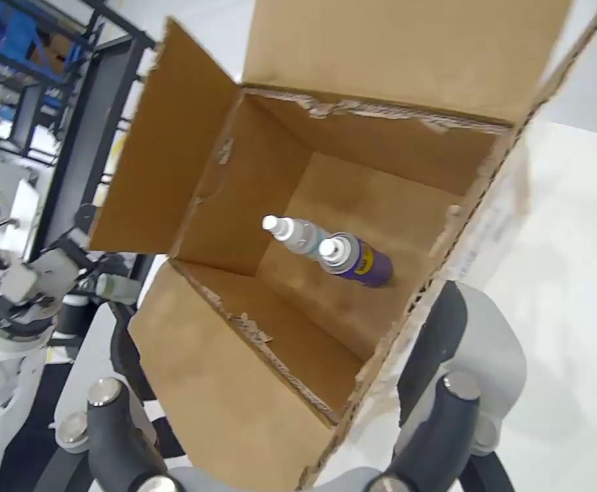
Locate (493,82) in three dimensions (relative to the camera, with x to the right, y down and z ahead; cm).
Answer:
(12.1, -10.1, 19.5)

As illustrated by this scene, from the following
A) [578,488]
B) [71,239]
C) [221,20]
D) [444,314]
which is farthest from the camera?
[221,20]

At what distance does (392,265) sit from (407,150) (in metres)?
0.14

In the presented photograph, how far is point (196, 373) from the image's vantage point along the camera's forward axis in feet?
1.03

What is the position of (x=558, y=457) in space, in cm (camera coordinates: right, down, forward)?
(22.6, 18.3, 25.0)

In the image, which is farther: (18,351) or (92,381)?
(18,351)

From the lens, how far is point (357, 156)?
15.76 inches

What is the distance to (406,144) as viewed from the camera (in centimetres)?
28.2

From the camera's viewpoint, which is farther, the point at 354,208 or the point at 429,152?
the point at 354,208

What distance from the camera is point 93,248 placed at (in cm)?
33.9

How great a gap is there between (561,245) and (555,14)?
0.658 ft

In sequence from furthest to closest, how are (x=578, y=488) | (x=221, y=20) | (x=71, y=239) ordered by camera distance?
(x=221, y=20) → (x=71, y=239) → (x=578, y=488)

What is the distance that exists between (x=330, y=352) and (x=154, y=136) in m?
0.31

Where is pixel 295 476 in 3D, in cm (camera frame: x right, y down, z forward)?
(-0.2, 17.3, 22.2)

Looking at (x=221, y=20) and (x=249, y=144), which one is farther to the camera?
(x=221, y=20)

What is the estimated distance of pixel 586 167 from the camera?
287 mm

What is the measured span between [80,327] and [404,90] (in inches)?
55.04

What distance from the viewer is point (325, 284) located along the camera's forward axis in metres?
0.43

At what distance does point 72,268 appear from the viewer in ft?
1.08

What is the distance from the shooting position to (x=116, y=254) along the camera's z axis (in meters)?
0.37

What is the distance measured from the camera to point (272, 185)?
1.530 ft

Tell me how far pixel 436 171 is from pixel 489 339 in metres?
0.27

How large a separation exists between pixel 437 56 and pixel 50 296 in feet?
1.32
